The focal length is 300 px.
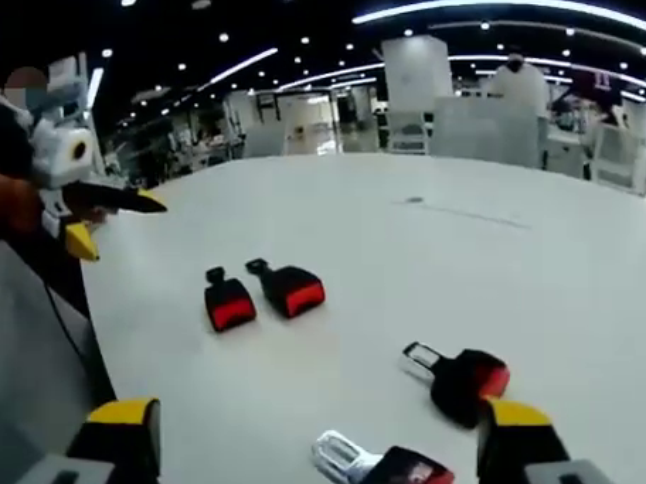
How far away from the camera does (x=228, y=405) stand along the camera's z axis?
20.7 cm

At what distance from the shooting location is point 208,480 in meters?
0.143

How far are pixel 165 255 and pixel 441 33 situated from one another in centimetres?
564.2

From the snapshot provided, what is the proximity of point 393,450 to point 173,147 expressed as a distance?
6.501m

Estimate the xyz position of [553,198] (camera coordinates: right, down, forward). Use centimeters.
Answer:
(57.8, -12.5, 58.3)

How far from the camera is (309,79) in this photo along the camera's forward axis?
6.025 m

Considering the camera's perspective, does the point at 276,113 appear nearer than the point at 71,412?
No

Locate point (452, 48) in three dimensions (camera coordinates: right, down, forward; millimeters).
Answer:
(2577, -3861, 4593)

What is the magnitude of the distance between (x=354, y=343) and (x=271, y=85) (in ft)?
23.133

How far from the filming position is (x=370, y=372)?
226 mm

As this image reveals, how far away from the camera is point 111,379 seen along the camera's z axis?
0.230 meters

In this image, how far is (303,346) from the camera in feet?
0.873

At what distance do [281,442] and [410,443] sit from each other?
9.0 cm

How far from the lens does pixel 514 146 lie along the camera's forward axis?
931 mm

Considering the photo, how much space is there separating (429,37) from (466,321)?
5346 millimetres

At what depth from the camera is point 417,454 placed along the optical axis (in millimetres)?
131

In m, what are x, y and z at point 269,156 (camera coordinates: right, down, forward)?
(-0.312, -0.519, 1.730)

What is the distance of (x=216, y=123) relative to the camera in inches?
231.34

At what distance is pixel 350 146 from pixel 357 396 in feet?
19.635

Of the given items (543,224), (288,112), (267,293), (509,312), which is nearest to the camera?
(509,312)

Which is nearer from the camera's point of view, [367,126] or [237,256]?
[237,256]

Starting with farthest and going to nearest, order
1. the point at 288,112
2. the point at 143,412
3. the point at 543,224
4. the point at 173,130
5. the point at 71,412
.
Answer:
the point at 288,112 > the point at 173,130 > the point at 543,224 > the point at 71,412 > the point at 143,412

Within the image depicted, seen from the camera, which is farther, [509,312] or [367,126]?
[367,126]
